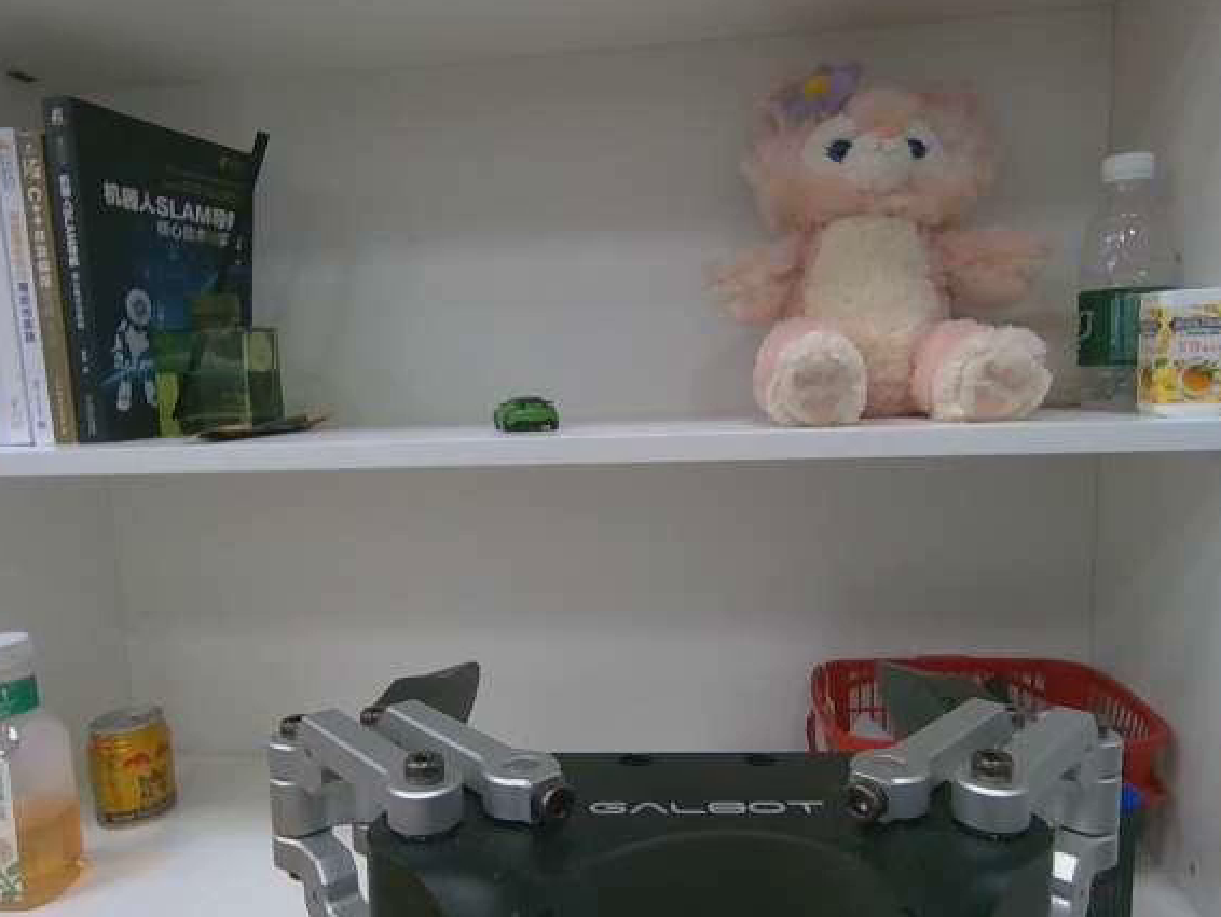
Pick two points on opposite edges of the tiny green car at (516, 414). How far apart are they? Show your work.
Physical size ~ 4.5 cm
Opposite edges: (495, 414), (555, 414)
Size in pixels = 555 - 495 = 60 px
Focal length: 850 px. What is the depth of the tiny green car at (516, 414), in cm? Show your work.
Depth = focal length * physical size / size in pixels = 850 * 4.5 / 60 = 63.8 cm
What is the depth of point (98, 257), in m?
0.64
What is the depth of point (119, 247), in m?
0.66
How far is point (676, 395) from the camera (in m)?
0.77
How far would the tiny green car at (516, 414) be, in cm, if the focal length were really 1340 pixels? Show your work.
Depth = focal length * physical size / size in pixels = 1340 * 4.5 / 60 = 100.5 cm
